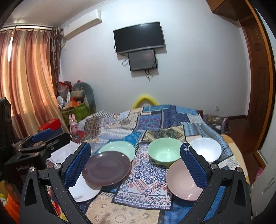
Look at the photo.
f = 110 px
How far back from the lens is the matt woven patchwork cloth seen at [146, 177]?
12.0 inches or so.

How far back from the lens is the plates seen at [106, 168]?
14.4 inches or so.

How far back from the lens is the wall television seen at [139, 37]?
49.1 inches or so.

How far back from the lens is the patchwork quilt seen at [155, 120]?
32.0 inches or so.

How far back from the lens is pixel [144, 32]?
47.3 inches or so.

